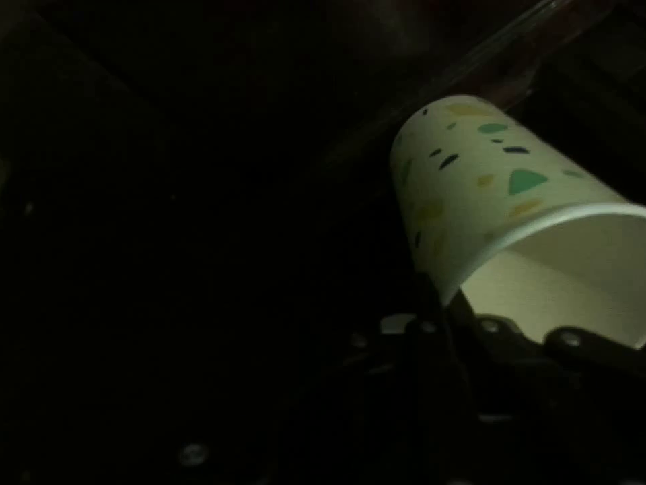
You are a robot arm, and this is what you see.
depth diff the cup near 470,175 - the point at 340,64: -6.7 cm
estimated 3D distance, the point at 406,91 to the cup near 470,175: 9.7 cm
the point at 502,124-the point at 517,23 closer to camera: the point at 502,124
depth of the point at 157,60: 21.6 cm
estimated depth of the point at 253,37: 21.6 cm
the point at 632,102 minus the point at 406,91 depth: -5.4 cm
